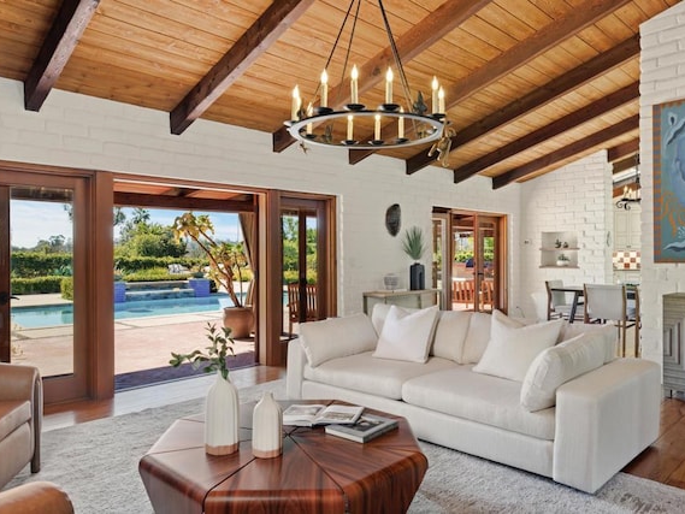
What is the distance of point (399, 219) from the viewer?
7066 mm

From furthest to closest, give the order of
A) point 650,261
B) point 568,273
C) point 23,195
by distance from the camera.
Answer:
point 568,273
point 650,261
point 23,195

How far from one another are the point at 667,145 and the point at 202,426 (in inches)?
183

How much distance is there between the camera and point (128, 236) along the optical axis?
12014mm

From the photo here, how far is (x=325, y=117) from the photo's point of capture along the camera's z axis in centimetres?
235

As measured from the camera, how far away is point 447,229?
329 inches

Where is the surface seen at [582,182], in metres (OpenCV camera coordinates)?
(4.03, -1.26, 8.76)

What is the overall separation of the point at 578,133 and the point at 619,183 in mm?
3415

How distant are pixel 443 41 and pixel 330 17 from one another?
121 cm

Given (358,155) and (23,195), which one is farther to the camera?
(358,155)

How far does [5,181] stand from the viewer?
156 inches

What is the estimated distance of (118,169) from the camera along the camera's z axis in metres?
4.42

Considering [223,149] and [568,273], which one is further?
[568,273]

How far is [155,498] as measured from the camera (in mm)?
2100

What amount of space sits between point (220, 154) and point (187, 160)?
1.28 ft

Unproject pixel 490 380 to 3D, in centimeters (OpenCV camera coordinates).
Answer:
(93, 78, 328)

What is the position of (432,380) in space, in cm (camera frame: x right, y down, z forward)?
(58, 79, 331)

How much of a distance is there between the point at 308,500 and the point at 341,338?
7.52 ft

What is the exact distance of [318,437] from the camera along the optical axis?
7.86ft

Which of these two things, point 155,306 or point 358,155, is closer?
point 358,155

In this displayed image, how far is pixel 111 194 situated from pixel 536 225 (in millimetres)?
7356

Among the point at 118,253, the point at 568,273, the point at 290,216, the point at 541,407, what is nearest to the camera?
the point at 541,407

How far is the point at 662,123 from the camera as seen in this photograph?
478 centimetres
